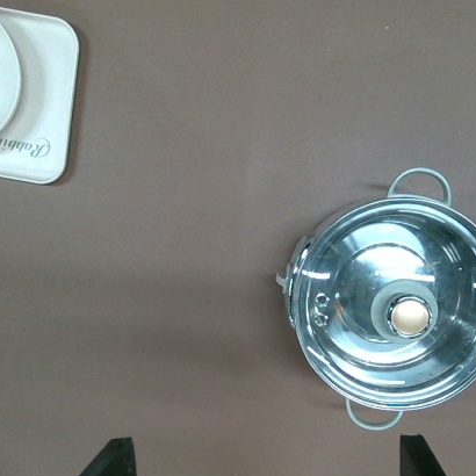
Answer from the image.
Q: What's the approach distance from the fingertips to the shiny steel pot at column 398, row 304?
A: 11.4in
Q: State whether the shiny steel pot appears left or right of the gripper.
A: Right
